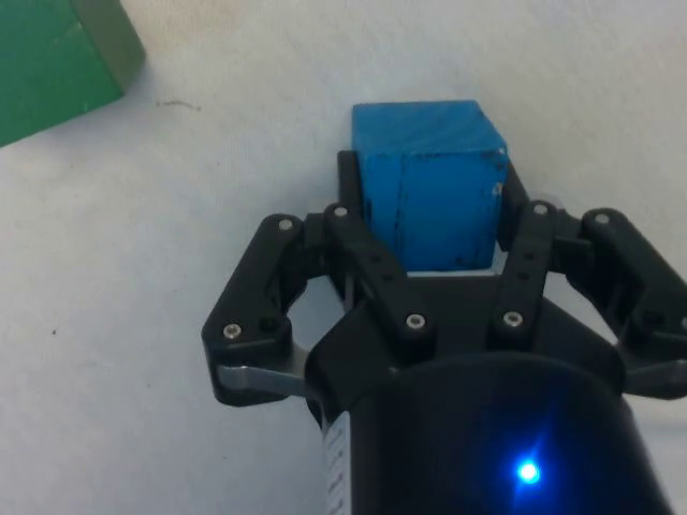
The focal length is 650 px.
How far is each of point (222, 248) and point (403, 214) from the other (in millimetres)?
105

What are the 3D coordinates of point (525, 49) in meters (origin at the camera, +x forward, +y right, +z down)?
(0.252, 0.069, -0.084)

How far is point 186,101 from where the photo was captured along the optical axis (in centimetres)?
24.8

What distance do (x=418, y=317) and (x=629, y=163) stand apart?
0.622 ft

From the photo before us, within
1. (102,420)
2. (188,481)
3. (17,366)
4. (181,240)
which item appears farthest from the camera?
(188,481)

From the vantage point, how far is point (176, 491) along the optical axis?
36.9cm

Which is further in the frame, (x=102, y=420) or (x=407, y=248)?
(x=102, y=420)

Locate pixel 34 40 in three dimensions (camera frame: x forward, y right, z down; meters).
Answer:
(0.184, -0.087, -0.064)

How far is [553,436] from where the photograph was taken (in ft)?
0.355

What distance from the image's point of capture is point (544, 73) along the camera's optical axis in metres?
0.258

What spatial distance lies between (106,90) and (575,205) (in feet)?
0.659

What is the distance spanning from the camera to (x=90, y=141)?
0.252 meters

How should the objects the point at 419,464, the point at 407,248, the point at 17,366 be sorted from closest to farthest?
the point at 419,464 → the point at 407,248 → the point at 17,366

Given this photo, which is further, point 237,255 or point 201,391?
point 201,391

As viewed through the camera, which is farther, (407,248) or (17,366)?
(17,366)

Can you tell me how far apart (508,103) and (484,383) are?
0.175 m

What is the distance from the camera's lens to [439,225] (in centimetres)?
21.2

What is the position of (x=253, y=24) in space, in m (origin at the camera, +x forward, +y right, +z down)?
(0.236, -0.033, -0.088)

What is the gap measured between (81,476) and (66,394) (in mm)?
61

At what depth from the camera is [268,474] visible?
1.212 ft

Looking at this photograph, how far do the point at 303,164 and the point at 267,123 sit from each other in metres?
0.022

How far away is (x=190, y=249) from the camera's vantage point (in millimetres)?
284

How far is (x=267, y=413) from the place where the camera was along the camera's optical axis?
13.53 inches
